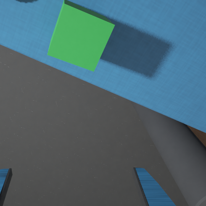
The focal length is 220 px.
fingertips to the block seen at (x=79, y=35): 12 cm
